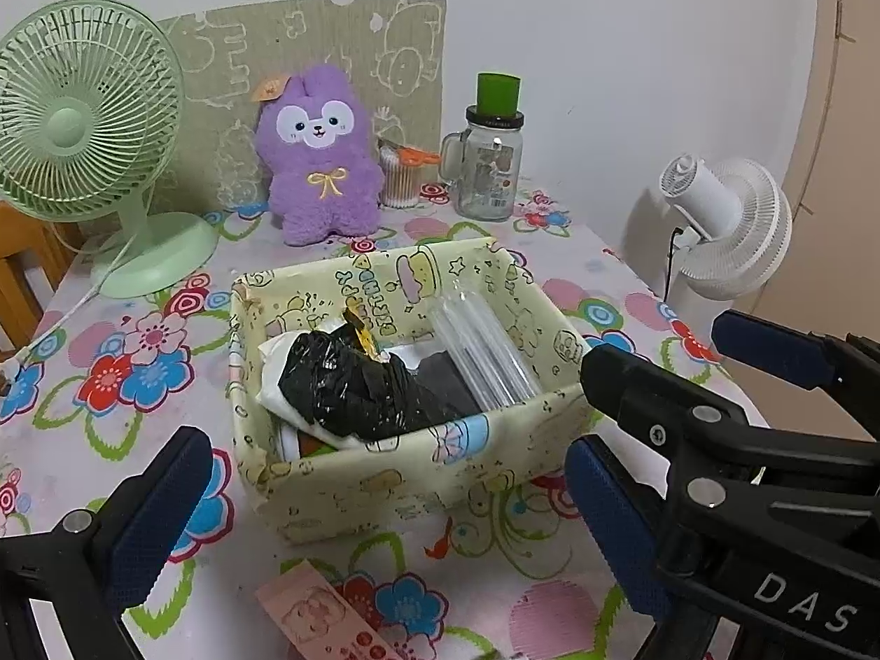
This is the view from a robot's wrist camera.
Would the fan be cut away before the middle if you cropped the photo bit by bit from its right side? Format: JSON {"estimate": "no"}
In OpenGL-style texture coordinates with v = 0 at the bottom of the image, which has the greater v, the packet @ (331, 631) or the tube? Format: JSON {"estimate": "the tube"}
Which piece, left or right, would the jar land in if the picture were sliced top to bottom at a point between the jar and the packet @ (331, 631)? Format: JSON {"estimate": "right"}
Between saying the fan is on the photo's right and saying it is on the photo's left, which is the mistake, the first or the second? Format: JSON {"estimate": "the first"}
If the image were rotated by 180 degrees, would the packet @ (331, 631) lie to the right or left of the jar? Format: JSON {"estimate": "right"}
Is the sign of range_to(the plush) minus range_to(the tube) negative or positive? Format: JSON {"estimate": "positive"}
